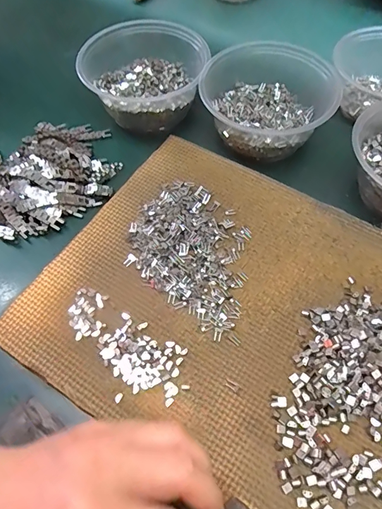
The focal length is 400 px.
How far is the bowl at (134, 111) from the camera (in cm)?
43.3
